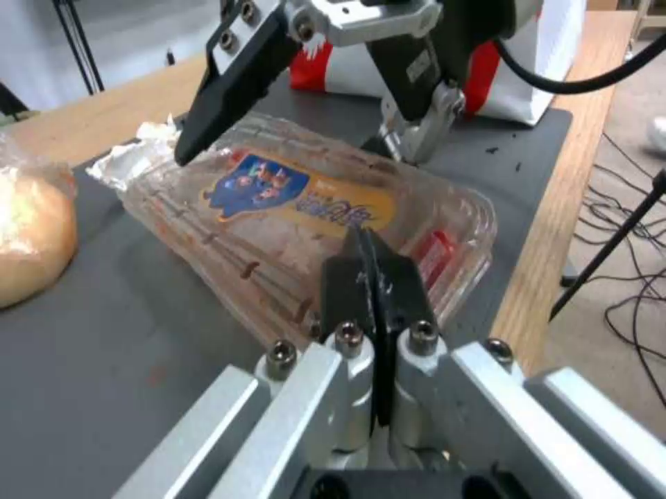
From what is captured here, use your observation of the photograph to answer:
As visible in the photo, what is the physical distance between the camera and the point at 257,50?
123mm

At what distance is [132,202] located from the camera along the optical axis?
0.775 feet

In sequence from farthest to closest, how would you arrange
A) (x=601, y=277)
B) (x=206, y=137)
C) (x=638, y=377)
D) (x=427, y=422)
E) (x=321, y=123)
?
(x=601, y=277) → (x=638, y=377) → (x=321, y=123) → (x=206, y=137) → (x=427, y=422)

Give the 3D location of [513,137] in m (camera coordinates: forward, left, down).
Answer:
(0.287, -0.156, -0.071)

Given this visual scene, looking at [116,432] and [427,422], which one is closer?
[427,422]

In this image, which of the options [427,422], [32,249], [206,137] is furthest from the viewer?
[32,249]

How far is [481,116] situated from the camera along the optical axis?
1.044ft

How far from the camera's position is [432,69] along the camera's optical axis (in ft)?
0.513

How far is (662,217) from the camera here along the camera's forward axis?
1.380m

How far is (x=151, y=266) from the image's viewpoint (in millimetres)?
221

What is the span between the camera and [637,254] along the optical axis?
1282mm

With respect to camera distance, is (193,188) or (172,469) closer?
(172,469)

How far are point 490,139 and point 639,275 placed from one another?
135.3 cm

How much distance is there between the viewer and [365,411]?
3.76 inches

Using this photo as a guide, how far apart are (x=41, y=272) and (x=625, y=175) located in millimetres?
2103

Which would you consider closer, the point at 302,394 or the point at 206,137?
the point at 302,394

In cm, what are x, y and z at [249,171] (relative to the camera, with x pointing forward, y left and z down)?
(24.1, 5.8, -4.1)

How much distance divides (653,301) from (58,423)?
1.557 metres

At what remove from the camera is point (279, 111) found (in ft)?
1.280

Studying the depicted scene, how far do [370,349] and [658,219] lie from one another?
1869 mm

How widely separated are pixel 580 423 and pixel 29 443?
0.202m

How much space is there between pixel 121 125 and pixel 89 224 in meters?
0.207

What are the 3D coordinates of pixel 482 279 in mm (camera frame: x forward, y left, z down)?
(185, -83, 13)
